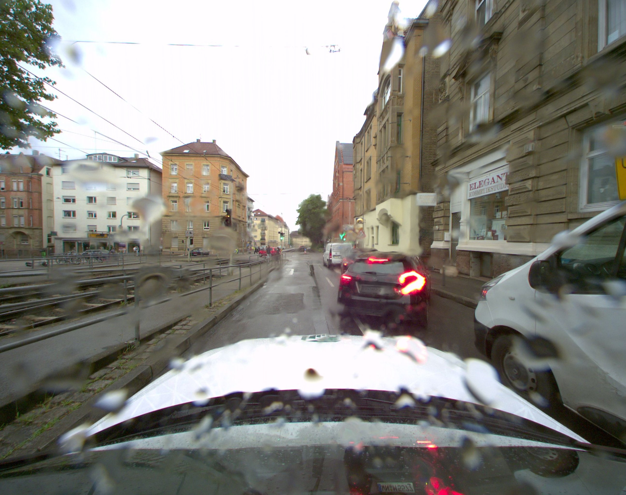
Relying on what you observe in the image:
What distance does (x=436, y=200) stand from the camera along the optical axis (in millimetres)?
11419

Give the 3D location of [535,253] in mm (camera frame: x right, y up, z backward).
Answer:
(1918, -68, -2064)

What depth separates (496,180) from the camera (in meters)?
8.28

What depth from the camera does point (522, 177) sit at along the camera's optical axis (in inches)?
275

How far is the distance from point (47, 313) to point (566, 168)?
13868 millimetres

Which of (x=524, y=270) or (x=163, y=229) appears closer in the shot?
(x=524, y=270)

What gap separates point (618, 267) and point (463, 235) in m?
9.27

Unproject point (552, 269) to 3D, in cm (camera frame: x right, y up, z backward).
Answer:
(190, -19, -189)

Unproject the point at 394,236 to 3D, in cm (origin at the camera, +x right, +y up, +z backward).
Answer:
(630, 79, -1907)

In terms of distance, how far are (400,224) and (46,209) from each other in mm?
67072

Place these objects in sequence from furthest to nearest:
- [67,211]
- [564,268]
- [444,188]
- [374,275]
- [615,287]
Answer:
[67,211], [444,188], [374,275], [564,268], [615,287]

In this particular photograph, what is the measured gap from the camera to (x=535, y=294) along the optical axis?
6.69ft

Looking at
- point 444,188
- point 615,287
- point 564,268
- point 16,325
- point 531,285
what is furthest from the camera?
point 444,188

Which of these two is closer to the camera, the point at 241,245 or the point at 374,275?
the point at 374,275

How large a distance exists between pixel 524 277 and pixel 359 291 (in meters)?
2.78

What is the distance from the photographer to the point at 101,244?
4679cm

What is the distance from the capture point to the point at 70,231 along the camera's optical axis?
45755 millimetres

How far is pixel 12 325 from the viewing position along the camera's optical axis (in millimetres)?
5159

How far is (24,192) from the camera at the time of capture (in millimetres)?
44278

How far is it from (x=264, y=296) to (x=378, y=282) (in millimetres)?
4125

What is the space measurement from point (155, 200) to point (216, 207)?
13993 mm

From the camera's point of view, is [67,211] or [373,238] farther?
[67,211]

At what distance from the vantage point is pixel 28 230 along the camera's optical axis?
44700mm
